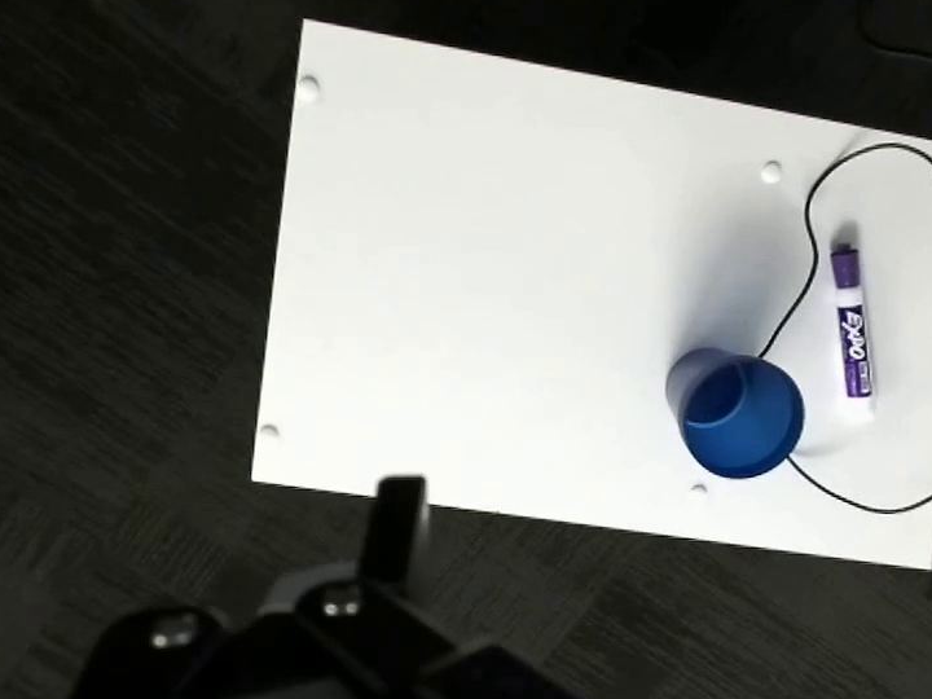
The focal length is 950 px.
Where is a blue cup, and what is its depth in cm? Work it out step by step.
Position in the image: (735, 398)
Endpoints: (670, 402), (800, 429)
Size in the image = √((800 − 670)² + (429 − 402)²) = 133 px
Physical size ≈ 8.1 cm
Depth = focal length × physical size ÷ size in the image = 950 × 8.1 ÷ 133 = 57.9 cm
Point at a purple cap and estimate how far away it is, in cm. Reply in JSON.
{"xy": [844, 258], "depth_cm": 62.9}
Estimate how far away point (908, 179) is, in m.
0.628
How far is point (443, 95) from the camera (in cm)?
59.6
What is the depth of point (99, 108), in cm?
117.8
